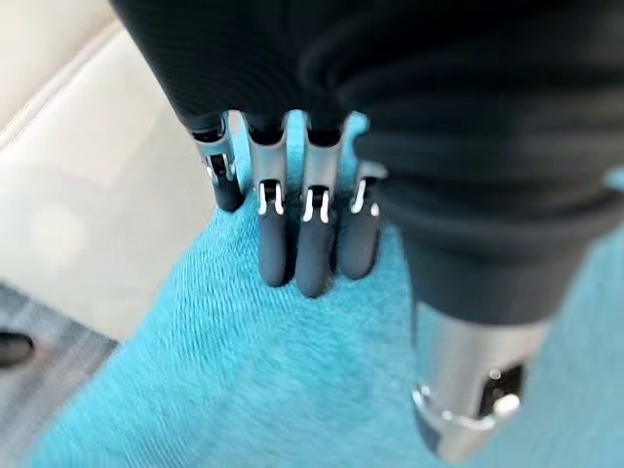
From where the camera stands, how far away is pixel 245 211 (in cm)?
13.1

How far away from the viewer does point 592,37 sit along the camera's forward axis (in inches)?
1.64

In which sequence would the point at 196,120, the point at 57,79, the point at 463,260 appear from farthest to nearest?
1. the point at 57,79
2. the point at 196,120
3. the point at 463,260

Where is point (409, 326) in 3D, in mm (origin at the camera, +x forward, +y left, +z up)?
(125, -37, -31)

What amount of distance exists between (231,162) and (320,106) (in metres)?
0.060

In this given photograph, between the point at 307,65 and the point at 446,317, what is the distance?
0.183ft

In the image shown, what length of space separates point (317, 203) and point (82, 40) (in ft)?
0.759

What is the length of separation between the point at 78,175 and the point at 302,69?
8.57 inches

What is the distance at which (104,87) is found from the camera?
0.220 meters

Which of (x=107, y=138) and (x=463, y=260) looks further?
(x=107, y=138)

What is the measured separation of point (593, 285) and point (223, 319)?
0.158m

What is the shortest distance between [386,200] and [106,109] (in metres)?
0.248

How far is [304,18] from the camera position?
5.2cm

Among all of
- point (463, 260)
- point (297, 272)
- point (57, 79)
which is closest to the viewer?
point (463, 260)

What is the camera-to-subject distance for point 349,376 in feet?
0.412

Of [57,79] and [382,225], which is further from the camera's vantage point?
[57,79]

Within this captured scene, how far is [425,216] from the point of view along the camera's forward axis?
54 millimetres

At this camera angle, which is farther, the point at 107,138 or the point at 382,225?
the point at 107,138

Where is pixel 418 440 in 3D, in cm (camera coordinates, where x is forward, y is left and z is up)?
(11.6, -3.8, -7.1)

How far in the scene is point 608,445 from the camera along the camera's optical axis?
0.120 metres

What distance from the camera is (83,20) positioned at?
213 mm

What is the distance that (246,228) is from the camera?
0.131m

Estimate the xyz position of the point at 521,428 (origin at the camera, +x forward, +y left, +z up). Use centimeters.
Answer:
(11.9, -7.9, -6.9)
